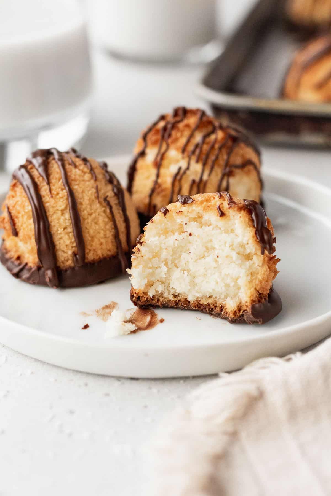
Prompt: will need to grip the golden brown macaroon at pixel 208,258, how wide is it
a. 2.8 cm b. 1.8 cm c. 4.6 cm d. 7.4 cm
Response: c

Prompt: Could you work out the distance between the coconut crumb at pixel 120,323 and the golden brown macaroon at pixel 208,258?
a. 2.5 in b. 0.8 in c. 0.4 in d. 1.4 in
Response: d

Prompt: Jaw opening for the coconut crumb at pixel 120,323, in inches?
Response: 0.3 in

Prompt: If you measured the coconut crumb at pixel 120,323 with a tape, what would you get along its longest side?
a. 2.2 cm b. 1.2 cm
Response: b

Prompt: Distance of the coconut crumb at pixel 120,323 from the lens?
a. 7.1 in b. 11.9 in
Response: b

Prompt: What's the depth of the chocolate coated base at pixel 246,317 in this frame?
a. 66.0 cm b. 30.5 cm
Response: b

